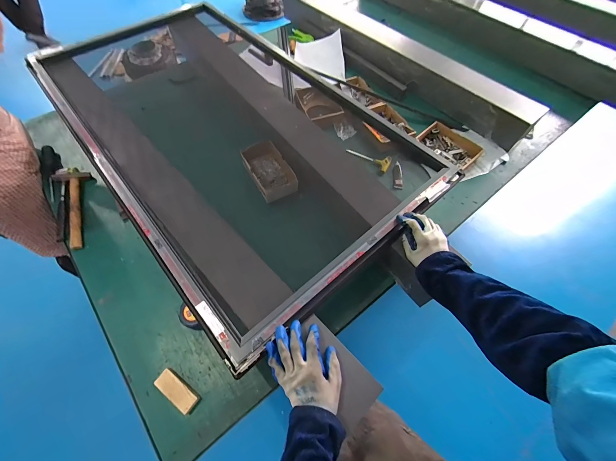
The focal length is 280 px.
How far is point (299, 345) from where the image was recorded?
0.484 meters

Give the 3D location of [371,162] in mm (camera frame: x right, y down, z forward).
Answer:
(199, -213, 876)

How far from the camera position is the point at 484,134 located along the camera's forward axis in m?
0.963

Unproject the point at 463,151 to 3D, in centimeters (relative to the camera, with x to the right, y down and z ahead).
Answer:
(50.2, -25.6, 90.4)

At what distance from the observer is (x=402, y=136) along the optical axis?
77.3 centimetres

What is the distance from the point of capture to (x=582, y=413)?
0.833 ft

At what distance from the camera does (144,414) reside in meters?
0.559

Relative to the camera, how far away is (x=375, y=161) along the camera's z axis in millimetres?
889

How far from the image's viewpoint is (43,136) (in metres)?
0.936

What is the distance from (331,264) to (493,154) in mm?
738

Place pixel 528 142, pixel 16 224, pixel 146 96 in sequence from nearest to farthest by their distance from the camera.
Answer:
pixel 16 224 < pixel 528 142 < pixel 146 96

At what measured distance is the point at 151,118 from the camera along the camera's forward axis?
39.81 inches

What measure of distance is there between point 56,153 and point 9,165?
170 mm

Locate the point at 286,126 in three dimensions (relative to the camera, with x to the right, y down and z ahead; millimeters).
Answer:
(-62, -306, 817)

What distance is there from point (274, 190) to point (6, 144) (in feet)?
2.345

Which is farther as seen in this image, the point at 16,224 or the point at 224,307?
the point at 16,224

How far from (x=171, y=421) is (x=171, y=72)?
1253 millimetres

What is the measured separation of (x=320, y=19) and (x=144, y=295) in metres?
1.289

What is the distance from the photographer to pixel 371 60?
115.7 centimetres

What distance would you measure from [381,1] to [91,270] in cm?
180.5

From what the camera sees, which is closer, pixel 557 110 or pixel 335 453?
pixel 335 453

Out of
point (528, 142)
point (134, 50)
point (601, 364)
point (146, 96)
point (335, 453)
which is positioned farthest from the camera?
point (134, 50)

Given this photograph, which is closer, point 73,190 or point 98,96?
point 73,190
